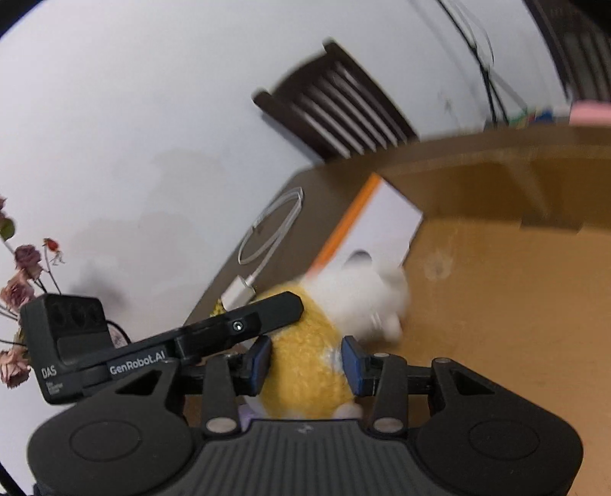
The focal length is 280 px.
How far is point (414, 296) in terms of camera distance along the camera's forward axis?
0.249m

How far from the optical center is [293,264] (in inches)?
17.57

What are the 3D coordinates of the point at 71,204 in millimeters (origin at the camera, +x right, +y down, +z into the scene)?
(-545, -166, 473)

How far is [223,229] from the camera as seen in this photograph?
692 mm

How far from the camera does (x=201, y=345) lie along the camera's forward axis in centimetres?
13.4

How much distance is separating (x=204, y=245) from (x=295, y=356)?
0.607 metres

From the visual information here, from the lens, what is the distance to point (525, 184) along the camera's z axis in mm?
162

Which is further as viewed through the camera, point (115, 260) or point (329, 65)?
point (329, 65)

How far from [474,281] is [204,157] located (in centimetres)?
65.2

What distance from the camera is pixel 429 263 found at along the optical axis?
25.6 centimetres

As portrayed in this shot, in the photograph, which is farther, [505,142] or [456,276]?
[505,142]

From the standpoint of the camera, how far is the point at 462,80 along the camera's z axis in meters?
1.173

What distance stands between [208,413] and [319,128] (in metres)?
0.812

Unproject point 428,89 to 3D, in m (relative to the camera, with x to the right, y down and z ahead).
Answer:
(0.569, -0.873, 1.031)

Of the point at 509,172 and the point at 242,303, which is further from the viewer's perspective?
the point at 242,303

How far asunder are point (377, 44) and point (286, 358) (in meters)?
1.253

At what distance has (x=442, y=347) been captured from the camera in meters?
0.200

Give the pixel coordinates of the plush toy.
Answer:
(306, 366)
